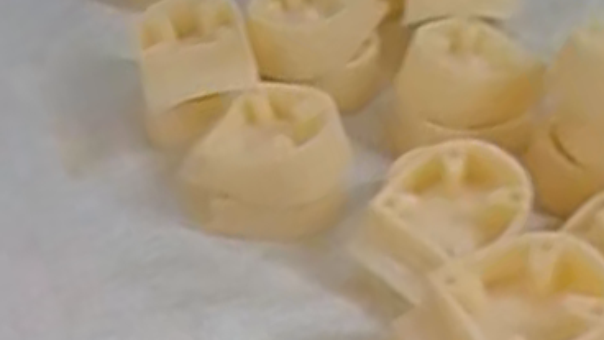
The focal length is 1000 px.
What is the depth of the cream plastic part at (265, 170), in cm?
39.0
